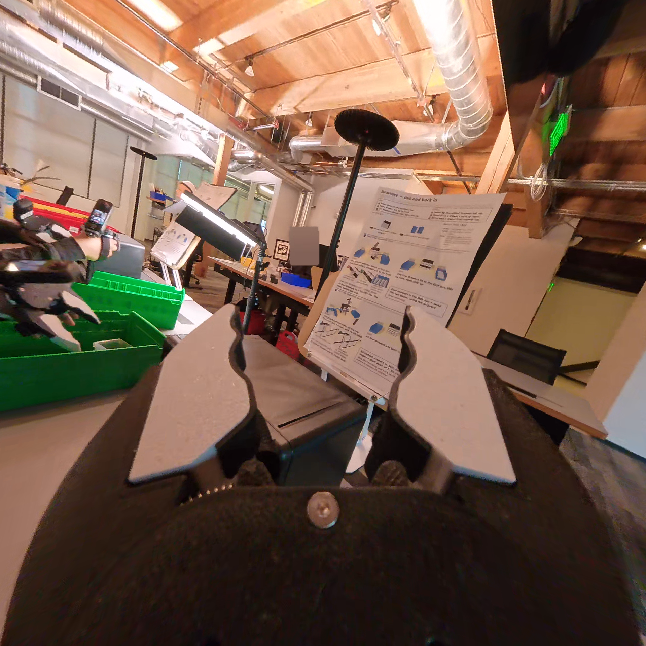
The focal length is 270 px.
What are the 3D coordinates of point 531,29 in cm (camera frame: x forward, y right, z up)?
(157.6, 121.0, 170.9)

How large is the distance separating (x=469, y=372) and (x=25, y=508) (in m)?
0.510

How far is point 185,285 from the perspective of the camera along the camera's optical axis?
14.644ft

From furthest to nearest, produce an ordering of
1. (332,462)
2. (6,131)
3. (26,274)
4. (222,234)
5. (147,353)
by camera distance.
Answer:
(6,131)
(222,234)
(147,353)
(26,274)
(332,462)

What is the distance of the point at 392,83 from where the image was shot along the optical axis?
3.026 metres

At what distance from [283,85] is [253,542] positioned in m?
5.550

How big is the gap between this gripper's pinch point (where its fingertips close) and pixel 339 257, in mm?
3294

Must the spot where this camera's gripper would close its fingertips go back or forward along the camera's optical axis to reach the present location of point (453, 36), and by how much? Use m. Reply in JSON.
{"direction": "forward", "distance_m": 1.584}

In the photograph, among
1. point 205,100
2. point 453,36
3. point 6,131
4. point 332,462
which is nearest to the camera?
point 332,462

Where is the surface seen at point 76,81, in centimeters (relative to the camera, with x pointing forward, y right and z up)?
(482.2, -437.9, 428.9)

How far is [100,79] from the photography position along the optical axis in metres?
4.744

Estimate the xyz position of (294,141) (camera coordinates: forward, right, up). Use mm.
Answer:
(4379, -459, 2933)

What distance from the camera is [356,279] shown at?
2.108 ft

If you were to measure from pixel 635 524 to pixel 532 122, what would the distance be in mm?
3182

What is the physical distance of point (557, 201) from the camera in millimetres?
4905

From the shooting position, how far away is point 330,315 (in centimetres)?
66.0

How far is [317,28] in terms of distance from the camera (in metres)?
2.962

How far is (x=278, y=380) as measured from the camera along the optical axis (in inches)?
14.22

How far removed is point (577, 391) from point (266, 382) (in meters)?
6.635

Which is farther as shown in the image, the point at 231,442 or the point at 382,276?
the point at 382,276

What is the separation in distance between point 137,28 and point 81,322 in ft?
18.070

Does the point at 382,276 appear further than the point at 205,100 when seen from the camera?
No

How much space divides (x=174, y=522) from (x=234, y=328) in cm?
6.8

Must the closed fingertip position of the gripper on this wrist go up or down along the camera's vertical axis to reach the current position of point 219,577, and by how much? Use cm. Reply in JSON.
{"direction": "down", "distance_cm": 4.7}

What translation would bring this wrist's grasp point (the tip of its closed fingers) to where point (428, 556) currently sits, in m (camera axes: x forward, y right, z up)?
(-0.100, 0.018, -0.046)

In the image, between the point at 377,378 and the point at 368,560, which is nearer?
the point at 368,560

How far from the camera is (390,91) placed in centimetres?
302.7
